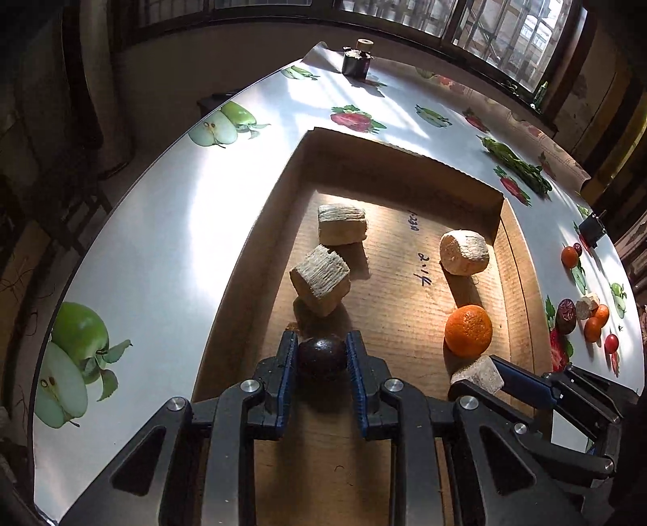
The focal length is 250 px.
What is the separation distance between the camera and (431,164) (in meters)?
0.190

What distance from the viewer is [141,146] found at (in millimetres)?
1335

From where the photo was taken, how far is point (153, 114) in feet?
3.646

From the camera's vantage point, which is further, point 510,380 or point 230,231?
point 230,231

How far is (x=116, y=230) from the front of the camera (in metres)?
0.125

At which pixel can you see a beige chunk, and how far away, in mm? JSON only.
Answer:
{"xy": [320, 281], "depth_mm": 122}

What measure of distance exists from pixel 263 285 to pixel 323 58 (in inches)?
21.19

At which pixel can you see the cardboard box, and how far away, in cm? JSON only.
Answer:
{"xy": [388, 158], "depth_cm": 19.3}

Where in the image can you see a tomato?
(611,343)

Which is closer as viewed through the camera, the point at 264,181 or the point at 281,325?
the point at 281,325

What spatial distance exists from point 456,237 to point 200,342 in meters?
0.176

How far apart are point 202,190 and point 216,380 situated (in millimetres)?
143

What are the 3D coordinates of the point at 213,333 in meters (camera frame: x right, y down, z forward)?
(-0.046, 0.026, 0.095)

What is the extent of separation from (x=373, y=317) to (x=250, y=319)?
0.237 ft

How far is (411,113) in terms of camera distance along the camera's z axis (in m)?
0.343

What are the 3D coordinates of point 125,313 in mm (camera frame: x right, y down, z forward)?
(-121, 25, 116)

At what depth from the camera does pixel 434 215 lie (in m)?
0.202

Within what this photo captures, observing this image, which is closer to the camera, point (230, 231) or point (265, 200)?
point (265, 200)

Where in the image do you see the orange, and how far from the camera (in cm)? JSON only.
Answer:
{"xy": [468, 331], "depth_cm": 12.3}

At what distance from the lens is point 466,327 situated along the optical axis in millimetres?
124

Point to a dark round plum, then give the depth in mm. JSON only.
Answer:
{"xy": [322, 356], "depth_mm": 114}

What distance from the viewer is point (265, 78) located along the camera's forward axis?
277mm
